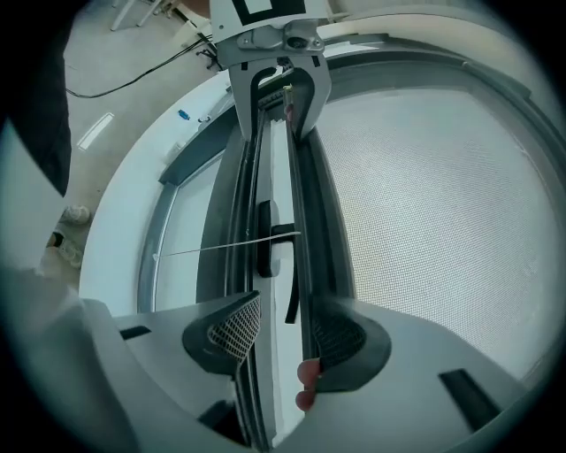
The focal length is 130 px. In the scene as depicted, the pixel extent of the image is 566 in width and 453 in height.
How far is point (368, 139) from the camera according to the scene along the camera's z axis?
213 mm

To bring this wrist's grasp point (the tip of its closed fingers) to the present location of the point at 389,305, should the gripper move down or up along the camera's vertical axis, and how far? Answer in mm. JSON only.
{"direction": "down", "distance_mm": 52}

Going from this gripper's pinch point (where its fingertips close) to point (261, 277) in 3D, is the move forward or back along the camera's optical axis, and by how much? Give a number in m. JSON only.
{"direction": "forward", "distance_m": 0.073}

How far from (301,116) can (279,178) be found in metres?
0.14

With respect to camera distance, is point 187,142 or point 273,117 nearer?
point 273,117

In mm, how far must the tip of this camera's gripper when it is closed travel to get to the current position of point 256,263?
80

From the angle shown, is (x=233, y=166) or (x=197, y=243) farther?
(x=197, y=243)

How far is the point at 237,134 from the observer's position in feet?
0.99

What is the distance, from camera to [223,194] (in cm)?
21.9

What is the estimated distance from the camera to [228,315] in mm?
62

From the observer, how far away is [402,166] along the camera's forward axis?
6.65 inches

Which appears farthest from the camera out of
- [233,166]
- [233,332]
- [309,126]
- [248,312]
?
[233,166]

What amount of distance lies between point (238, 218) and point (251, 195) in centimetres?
4.6

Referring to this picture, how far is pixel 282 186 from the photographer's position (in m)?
0.26

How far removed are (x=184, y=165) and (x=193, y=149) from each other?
0.390 ft

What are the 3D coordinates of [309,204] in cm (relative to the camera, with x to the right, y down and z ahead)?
(2.1, -2.0, 12.0)

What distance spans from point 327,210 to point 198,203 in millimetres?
562

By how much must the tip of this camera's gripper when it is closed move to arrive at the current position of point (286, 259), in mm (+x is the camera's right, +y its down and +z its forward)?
(9, -4, 86)

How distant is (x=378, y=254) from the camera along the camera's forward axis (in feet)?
0.50

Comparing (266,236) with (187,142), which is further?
(187,142)

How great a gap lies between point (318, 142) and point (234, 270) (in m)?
0.18

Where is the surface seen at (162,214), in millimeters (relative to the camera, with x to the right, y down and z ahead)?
(-665, -64, 567)

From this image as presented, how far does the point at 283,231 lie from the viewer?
188 mm

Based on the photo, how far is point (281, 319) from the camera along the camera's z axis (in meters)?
0.17

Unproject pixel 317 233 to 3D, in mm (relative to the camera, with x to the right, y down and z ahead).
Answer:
(27, 6, 111)

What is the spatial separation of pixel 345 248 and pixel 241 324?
0.306 feet

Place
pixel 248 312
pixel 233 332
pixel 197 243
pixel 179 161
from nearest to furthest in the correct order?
pixel 233 332
pixel 248 312
pixel 197 243
pixel 179 161
